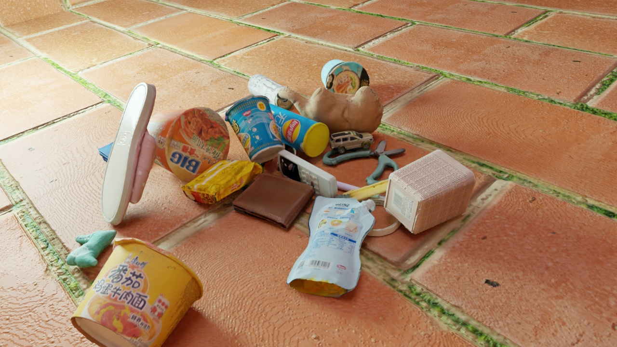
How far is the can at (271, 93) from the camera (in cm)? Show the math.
Edge pixels: (248, 82), (292, 104)
Physical size across the view: about 12.9 cm
Apparent size = sqrt((292 - 248)^2 + (104 - 82)^2) = 49 px
Focal length: about 440 px
Distance from the camera = focal length * physical size / apparent size = 440 * 12.9 / 49 = 115.8 cm
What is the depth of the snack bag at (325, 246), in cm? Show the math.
Edge pixels: (350, 197), (317, 295)
Physical size across the view: about 16.0 cm
Apparent size = sqrt((350 - 317)^2 + (295 - 197)^2) = 103 px
Distance from the camera = focal length * physical size / apparent size = 440 * 16.0 / 103 = 68.3 cm
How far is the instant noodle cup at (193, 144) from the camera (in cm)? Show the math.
Edge pixels: (148, 132), (228, 132)
Physical size across the view: about 16.2 cm
Apparent size = 228 - 148 = 80 px
Distance from the camera = focal length * physical size / apparent size = 440 * 16.2 / 80 = 89.1 cm
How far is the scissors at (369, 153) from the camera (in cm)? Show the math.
Edge pixels: (324, 164), (405, 149)
Physical size across the view: about 16.1 cm
Apparent size = sqrt((405 - 324)^2 + (164 - 149)^2) = 82 px
Distance from the camera = focal length * physical size / apparent size = 440 * 16.1 / 82 = 86.4 cm
